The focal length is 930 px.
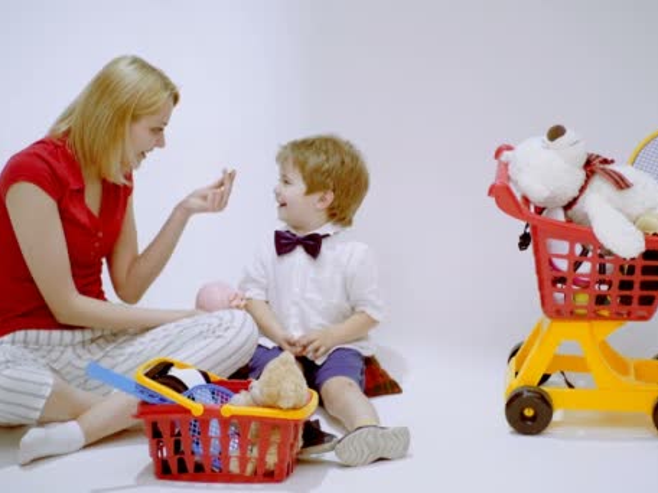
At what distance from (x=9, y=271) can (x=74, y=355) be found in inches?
9.8

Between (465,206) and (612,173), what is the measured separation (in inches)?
40.2

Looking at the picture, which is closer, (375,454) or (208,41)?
(375,454)

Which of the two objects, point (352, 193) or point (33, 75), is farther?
point (33, 75)

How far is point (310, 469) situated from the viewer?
2007mm

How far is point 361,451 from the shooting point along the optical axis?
2.00 metres

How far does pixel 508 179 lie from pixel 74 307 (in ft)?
3.54

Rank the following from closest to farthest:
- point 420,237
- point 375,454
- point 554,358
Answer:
point 375,454, point 554,358, point 420,237

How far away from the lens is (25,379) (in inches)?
82.8

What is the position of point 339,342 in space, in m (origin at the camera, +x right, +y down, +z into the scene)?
(0.03, 0.26, 2.49)

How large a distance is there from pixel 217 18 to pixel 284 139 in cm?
57

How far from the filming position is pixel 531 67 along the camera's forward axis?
10.4 ft

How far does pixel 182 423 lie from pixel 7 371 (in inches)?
18.7

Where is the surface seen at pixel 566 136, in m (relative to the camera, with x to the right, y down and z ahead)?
(0.56, -0.26, 2.16)

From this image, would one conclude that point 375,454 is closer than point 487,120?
Yes

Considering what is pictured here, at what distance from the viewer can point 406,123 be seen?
3.24m

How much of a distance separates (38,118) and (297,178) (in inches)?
55.7

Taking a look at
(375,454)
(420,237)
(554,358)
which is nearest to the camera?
(375,454)

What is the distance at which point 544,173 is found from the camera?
2162mm

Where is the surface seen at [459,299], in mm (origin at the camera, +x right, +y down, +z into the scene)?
(435, 176, 3068)

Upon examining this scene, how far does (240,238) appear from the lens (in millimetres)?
3280

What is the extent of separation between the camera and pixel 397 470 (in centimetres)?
200

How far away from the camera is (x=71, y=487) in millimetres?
1897
